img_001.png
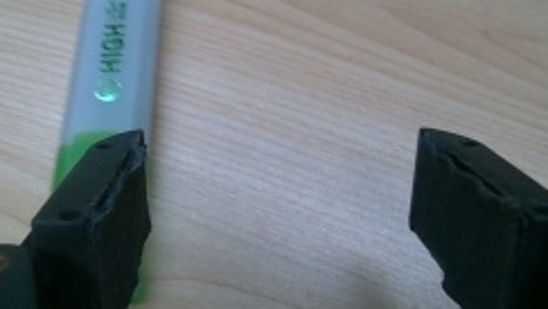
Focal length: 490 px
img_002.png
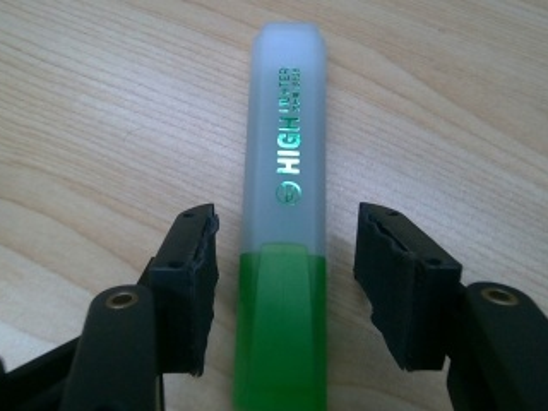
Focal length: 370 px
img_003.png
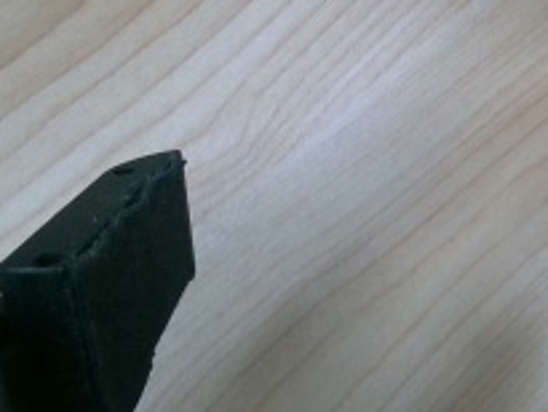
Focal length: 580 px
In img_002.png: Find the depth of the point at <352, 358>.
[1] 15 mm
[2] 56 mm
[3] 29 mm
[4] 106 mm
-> [4]
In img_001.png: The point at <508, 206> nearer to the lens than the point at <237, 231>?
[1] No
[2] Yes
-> [2]
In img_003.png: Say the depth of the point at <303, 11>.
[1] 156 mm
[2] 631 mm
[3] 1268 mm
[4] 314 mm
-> [1]
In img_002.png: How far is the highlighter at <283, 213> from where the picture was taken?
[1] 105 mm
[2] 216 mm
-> [1]
